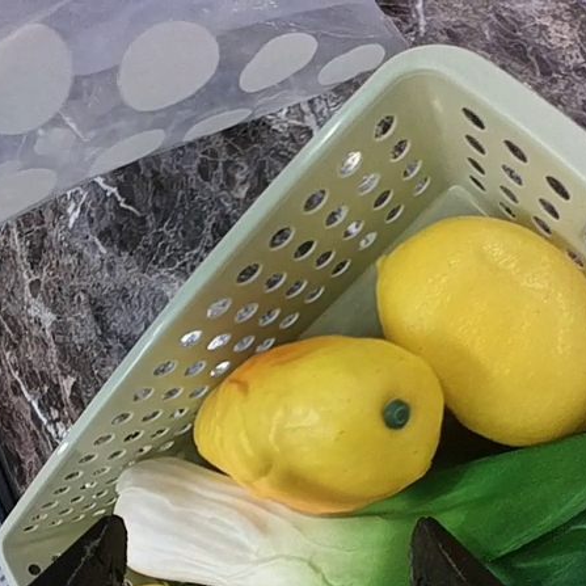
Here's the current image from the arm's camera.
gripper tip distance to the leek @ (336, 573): 43 mm
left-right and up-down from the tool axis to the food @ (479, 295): 56 mm right, 44 mm up
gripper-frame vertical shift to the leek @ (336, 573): 36 mm down
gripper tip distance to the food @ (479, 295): 82 mm
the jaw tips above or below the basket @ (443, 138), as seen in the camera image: below
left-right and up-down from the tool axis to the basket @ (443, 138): 56 mm right, 83 mm up
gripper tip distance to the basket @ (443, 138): 128 mm
